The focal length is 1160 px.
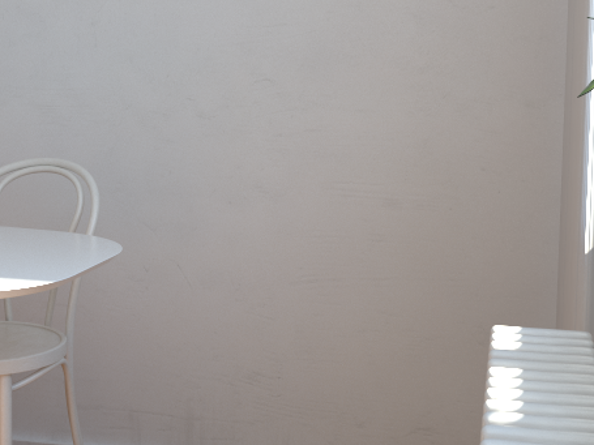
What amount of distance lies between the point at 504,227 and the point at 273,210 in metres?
0.61

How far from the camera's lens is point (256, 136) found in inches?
123

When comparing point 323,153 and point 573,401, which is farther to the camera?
point 323,153

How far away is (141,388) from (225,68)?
3.07 ft

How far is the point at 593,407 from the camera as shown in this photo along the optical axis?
137cm

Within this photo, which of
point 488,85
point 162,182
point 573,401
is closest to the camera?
point 573,401

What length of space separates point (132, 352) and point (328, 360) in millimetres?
560

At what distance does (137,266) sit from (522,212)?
1059 millimetres

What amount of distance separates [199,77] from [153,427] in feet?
3.28

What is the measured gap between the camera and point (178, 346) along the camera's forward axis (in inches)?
128

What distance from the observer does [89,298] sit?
129 inches

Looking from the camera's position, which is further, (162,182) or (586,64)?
(162,182)

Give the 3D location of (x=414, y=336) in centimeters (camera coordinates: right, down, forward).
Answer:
(31, 30, 312)

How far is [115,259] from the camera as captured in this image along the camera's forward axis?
325 centimetres

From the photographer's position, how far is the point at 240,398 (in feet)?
10.6

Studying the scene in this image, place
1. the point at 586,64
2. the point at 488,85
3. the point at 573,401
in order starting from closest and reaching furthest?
1. the point at 573,401
2. the point at 586,64
3. the point at 488,85

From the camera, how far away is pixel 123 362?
3285 mm

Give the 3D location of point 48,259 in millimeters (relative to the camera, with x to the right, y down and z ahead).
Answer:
(-497, 73, 2296)

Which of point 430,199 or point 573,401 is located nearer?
point 573,401

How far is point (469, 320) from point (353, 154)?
20.9 inches

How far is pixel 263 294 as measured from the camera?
318 cm

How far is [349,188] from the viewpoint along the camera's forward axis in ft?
10.2

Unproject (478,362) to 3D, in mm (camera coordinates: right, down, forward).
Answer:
(474, 366, 3099)
